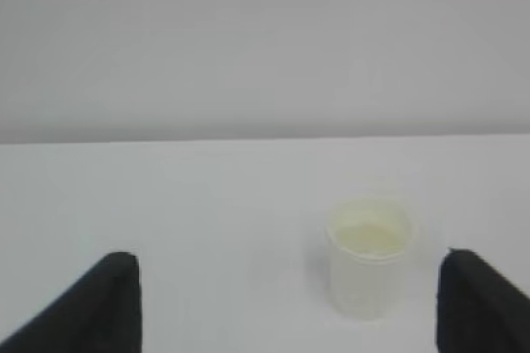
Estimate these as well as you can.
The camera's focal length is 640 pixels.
> Estimate the actual length of the cup.
3.9 inches
> Does the cup stretch wider than 1 inch?
Yes
> From this vantage point, how far off is the cup?
21.2 inches
